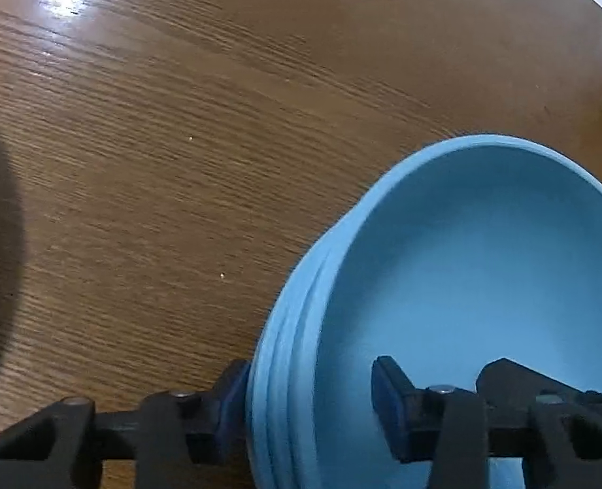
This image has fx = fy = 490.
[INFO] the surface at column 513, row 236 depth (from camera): 17.4 centimeters
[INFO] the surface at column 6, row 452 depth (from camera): 7.3 centimeters
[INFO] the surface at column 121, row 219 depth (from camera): 19.7 centimeters
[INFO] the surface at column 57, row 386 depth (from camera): 16.4 centimeters
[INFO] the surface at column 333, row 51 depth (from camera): 28.1 centimeters
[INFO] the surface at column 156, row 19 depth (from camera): 24.0 centimeters
